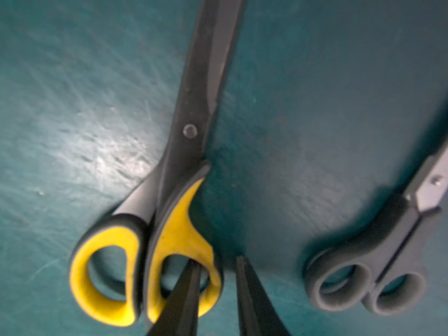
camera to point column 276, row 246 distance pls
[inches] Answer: about 3.8 inches
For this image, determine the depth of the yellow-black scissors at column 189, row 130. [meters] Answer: about 0.070 meters
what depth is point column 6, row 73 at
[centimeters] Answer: about 5.8 centimeters
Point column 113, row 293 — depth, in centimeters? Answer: about 9.5 centimeters
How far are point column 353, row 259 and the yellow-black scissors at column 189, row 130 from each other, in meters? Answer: about 0.094 meters
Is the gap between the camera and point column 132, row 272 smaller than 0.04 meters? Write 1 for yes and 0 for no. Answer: 0
